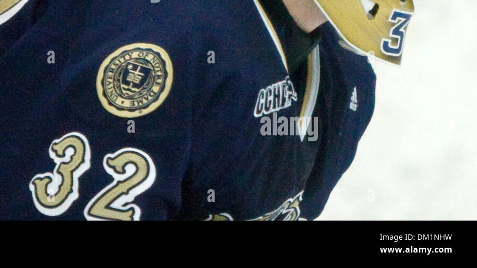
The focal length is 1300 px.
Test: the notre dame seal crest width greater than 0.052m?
Yes.

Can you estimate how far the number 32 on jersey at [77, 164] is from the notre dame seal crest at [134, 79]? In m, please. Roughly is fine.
It comes to 0.1m.

